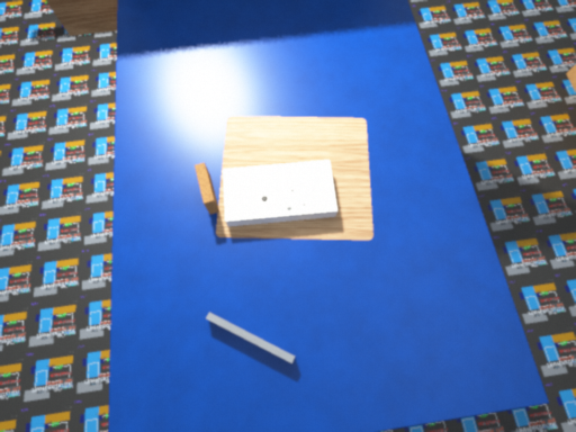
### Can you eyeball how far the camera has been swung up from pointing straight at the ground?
About 20°.

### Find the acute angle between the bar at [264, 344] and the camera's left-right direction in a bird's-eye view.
About 26°.

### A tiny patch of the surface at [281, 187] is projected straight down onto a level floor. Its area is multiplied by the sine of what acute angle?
About 90°.

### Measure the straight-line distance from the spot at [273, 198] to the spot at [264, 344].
About 270 mm.

